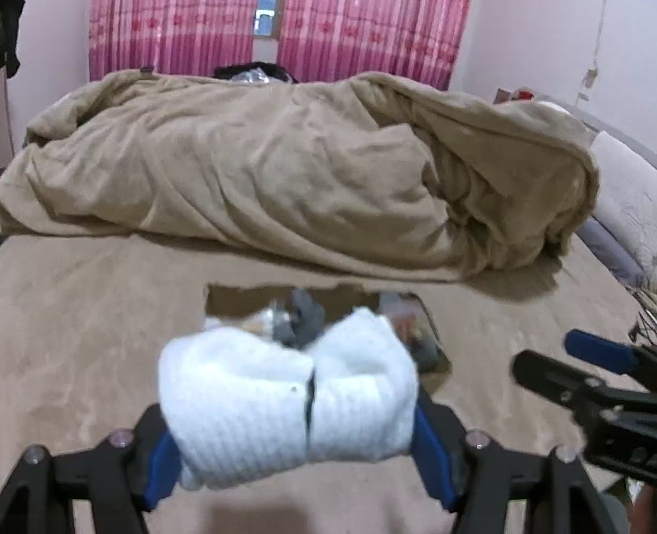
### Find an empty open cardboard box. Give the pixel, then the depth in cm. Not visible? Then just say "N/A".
N/A

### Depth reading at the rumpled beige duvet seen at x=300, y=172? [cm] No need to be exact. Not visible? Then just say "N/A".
46 cm

